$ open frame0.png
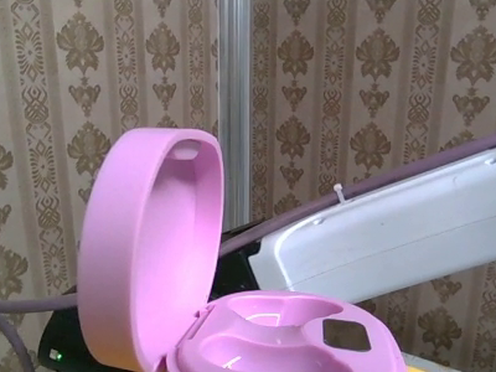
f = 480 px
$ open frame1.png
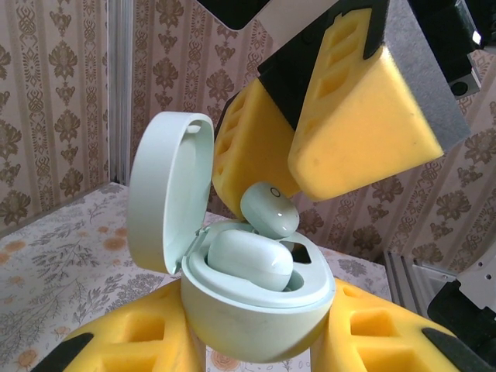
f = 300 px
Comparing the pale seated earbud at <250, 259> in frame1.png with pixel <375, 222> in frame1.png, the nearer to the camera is the pale seated earbud at <250, 259> in frame1.png.
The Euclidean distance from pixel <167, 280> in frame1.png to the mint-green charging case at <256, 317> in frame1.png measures 50 cm.
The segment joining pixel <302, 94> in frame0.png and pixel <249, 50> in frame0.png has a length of 13 cm.
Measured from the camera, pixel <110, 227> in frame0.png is 6 cm away.
